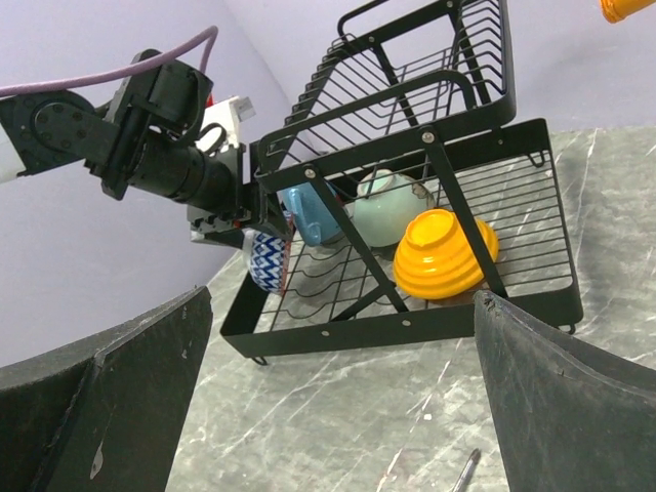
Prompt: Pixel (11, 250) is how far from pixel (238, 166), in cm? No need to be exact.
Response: approximately 43 centimetres

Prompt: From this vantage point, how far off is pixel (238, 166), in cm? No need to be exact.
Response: approximately 48 centimetres

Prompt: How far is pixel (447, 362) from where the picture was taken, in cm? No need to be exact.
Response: approximately 44 centimetres

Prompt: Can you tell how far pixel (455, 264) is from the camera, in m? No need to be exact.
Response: approximately 0.46 metres

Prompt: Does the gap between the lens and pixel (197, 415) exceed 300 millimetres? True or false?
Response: true

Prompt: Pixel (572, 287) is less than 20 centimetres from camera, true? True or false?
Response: false

